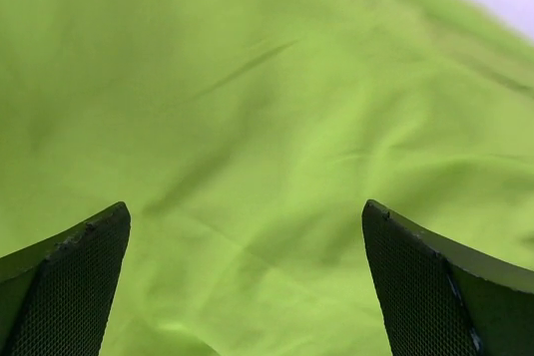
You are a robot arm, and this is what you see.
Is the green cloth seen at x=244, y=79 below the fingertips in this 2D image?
Nope
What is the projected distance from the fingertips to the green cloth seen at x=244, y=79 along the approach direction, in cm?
10
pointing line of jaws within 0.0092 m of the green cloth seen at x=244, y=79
Nope
